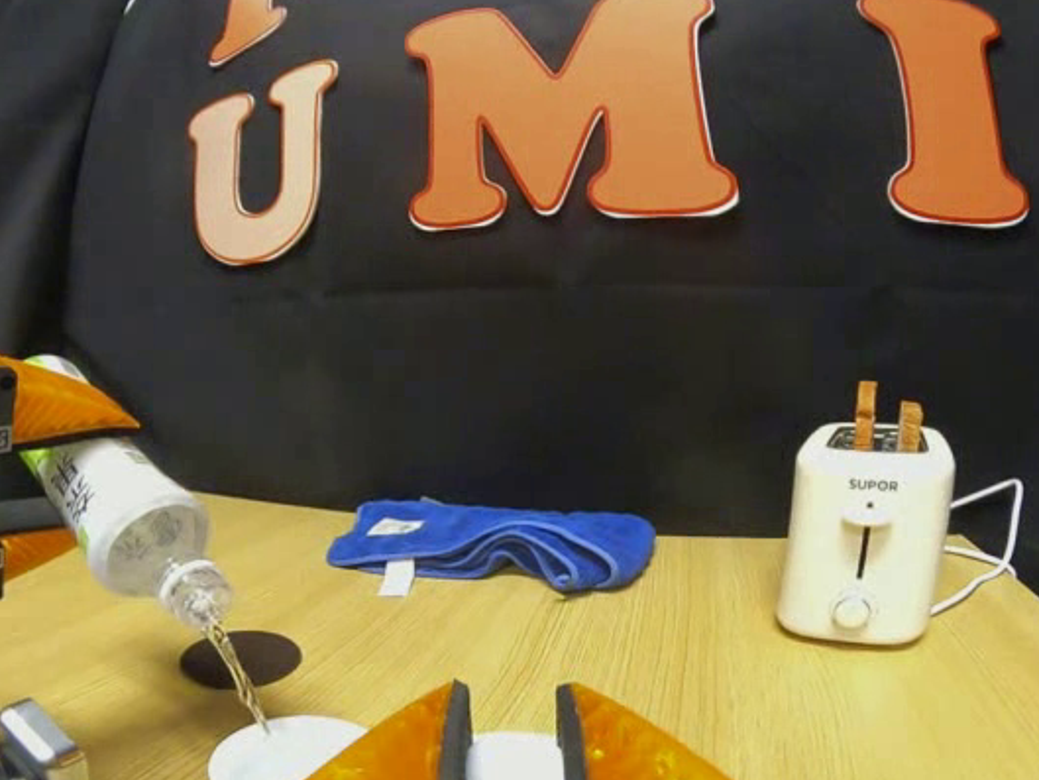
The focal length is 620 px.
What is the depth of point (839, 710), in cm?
30.6
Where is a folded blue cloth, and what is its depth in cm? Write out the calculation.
Pixel: (493, 545)
Endpoints: (330, 547), (653, 547)
Span in the image = 653 - 330 = 323 px
Actual span ≈ 34.3 cm
Distance = focal length · actual span / span in the image = 620 · 34.3 / 323 = 65.8 cm
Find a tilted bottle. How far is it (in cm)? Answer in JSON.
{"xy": [116, 505], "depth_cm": 21.2}
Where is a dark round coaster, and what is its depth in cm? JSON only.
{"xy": [254, 653], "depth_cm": 42.1}
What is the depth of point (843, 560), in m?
0.376
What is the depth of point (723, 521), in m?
0.640
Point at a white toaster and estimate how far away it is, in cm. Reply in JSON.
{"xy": [867, 535], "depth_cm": 36.3}
